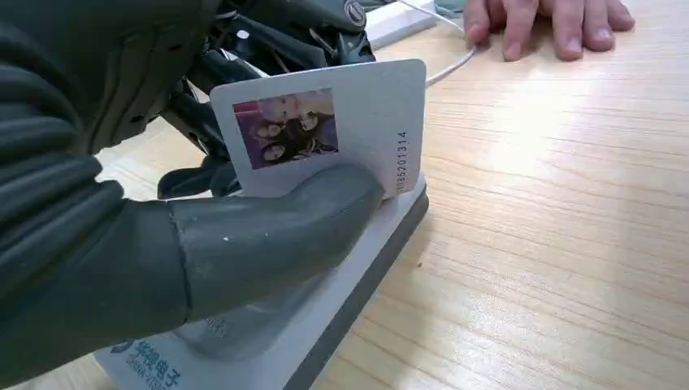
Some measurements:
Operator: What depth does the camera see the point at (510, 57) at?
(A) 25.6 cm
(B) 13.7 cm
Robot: A
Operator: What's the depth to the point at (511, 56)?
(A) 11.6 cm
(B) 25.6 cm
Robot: B
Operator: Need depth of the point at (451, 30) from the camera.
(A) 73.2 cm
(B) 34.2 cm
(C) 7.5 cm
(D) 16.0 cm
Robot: B
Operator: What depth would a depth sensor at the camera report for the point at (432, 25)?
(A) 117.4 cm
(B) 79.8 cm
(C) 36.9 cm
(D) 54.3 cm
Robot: C
